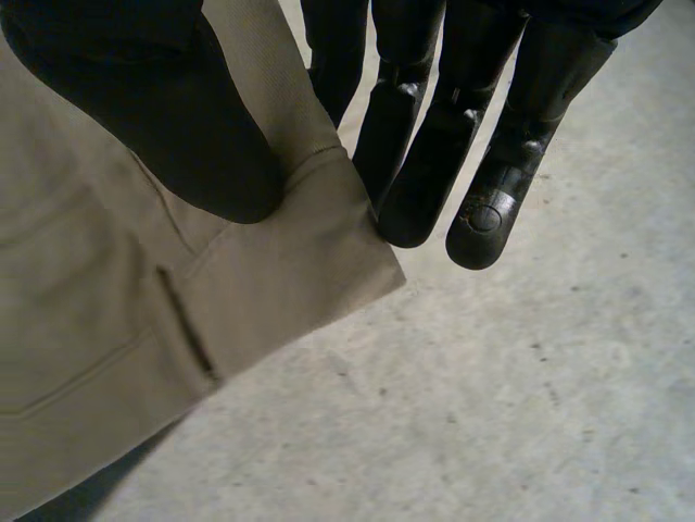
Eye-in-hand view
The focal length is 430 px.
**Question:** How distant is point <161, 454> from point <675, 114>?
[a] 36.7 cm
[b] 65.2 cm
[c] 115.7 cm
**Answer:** [c] 115.7 cm

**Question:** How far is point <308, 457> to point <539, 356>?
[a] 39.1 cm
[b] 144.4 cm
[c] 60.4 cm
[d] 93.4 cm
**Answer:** [a] 39.1 cm

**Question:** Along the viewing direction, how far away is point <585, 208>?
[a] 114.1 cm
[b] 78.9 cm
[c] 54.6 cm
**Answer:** [b] 78.9 cm

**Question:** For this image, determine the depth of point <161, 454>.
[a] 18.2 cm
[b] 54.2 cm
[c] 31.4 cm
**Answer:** [b] 54.2 cm

